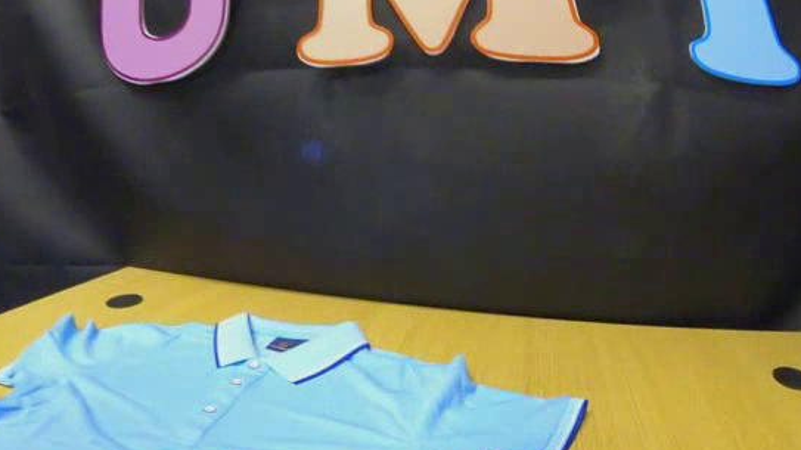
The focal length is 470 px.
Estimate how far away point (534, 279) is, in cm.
56.9
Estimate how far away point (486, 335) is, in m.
0.516
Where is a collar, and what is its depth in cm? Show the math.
Location: (335, 340)
Endpoints: (214, 343), (351, 355)
Apparent size = √((351 - 214)² + (355 - 343)²) = 138 px
Actual size ≈ 14.8 cm
Distance from the camera = focal length × actual size / apparent size = 470 × 14.8 / 138 = 50.4 cm
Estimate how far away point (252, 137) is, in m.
0.600
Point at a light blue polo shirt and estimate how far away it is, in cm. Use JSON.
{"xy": [354, 425], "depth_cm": 35.1}
